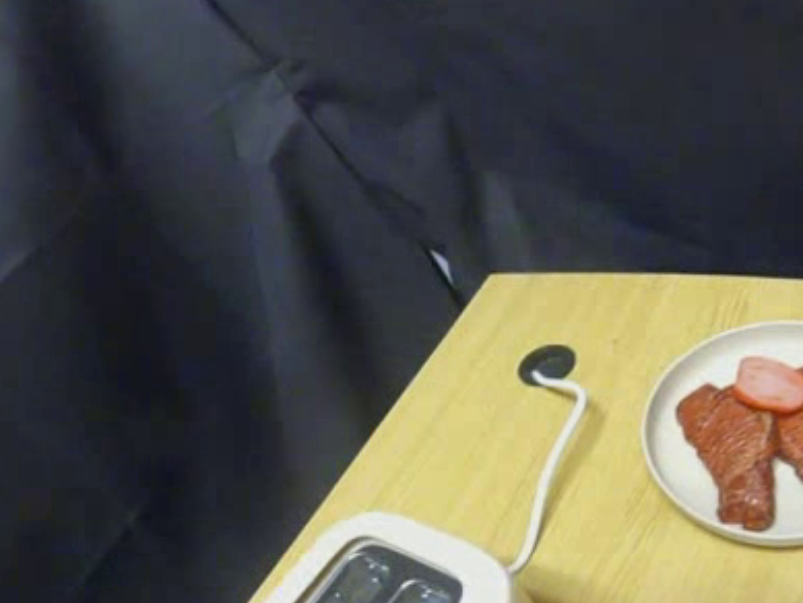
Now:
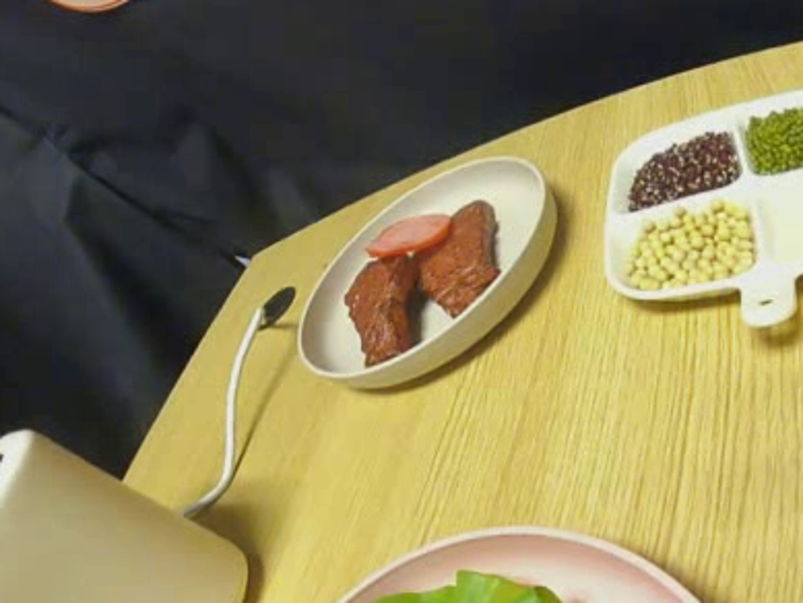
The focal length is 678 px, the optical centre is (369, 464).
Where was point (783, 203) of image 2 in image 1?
out of view
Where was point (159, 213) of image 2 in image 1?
[372, 186]
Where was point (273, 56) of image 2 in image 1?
[598, 86]
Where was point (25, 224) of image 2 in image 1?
[226, 154]
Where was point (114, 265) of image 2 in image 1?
[307, 224]
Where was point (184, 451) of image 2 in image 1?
[440, 494]
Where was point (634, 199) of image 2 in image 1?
out of view
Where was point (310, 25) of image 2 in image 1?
[663, 78]
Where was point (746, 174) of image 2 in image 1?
out of view
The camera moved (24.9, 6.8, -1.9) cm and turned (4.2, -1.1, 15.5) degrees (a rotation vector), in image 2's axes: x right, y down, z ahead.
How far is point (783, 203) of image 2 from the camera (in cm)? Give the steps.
Same point in image 1: out of view, so can't triangulate
Depth ≈ 24.4 cm
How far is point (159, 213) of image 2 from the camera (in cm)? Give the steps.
Same point in image 1: (372, 186)
Lens distortion: too large to triangulate
Depth ≈ 102.9 cm
